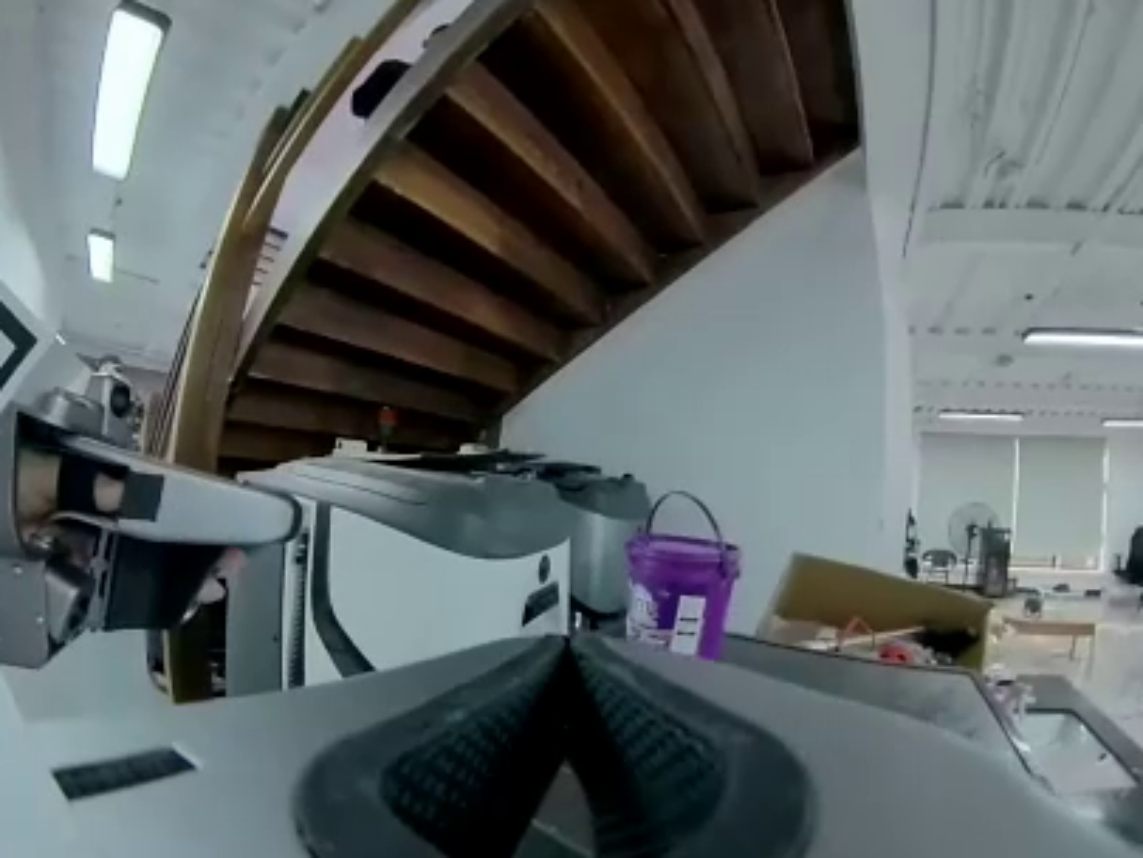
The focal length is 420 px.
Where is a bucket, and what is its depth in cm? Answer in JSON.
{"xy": [684, 582], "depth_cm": 53.2}
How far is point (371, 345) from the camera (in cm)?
142.4
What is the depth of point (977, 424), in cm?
393.9
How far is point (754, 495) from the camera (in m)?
1.549
